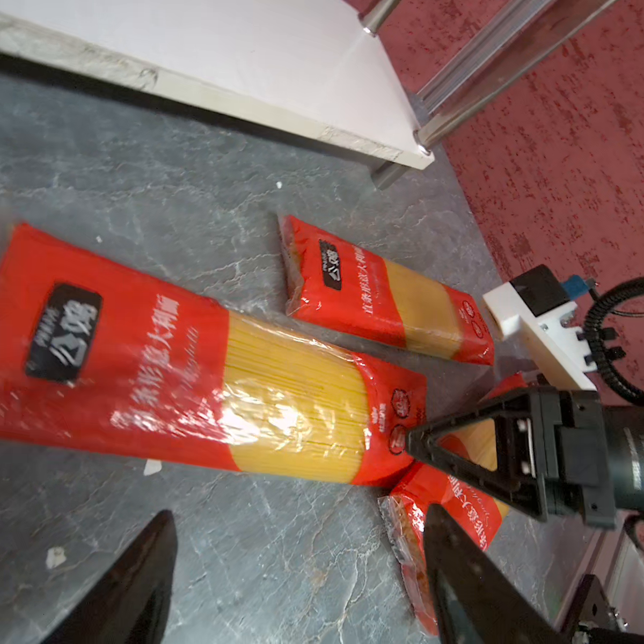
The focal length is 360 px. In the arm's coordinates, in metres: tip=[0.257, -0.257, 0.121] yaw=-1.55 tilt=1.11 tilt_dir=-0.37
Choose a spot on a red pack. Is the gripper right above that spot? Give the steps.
Red pack: at (356, 293)
Where the gripper would land: (151, 535)
Gap right in the picture ~ 0.124 m
Gap up in the picture ~ 0.160 m
Picture right, in the arm's axes = (cos(yaw), sin(yaw)) = (cos(-1.55), sin(-1.55)) = (0.021, -1.000)
Picture up, in the arm's axes = (-sin(yaw), cos(yaw)) = (1.000, 0.021)
Move = gap right * picture right + gap up * picture up = 0.124 * (0.021, -1.000) + 0.160 * (1.000, 0.021) = (0.163, -0.121) m
New position = tip + move = (0.257, -0.257) + (0.163, -0.121) = (0.420, -0.378) m
Length of the move = sqrt(0.163**2 + (-0.121)**2) = 0.203 m
Lined up (within 0.02 m)? 0.203 >= 0.02, so no
